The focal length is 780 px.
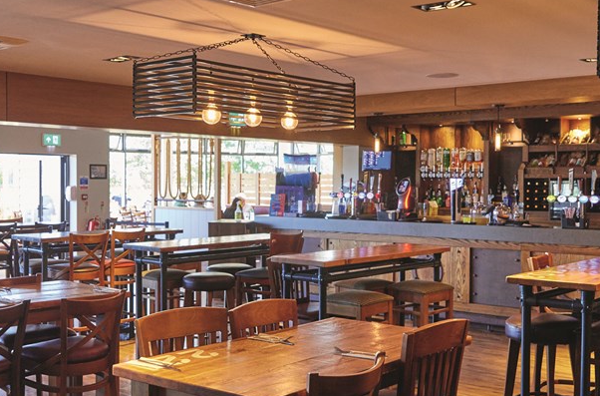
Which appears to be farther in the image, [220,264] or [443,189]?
[443,189]

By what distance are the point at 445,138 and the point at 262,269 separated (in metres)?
5.88

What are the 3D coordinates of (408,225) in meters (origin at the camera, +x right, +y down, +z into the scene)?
(1.28, 0.33, 9.26)

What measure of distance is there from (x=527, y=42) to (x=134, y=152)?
12958mm

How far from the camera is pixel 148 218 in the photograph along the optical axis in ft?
54.0

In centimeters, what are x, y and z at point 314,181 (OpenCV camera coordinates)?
(24, -27, 1274)

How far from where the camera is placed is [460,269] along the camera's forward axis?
880 centimetres

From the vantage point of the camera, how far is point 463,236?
8768mm

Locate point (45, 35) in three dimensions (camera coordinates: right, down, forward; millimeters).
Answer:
(-2057, -1313, 6448)

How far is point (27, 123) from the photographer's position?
348 inches

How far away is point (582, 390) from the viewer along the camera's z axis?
4.17 m

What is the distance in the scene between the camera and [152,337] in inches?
135

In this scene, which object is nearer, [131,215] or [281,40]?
[281,40]

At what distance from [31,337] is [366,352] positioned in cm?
257

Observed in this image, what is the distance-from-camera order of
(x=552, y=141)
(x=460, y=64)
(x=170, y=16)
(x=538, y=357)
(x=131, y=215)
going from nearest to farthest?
(x=538, y=357) → (x=170, y=16) → (x=460, y=64) → (x=552, y=141) → (x=131, y=215)

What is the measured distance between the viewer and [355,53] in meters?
7.34

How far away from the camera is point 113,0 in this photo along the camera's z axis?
17.1ft

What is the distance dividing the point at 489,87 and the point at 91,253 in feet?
17.1

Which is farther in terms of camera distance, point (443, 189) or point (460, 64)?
point (443, 189)

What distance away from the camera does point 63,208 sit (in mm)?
16291

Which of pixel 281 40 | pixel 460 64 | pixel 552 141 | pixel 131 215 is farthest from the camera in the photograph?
pixel 131 215

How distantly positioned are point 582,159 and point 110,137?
10.5 metres

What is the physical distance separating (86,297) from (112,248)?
11.5 feet
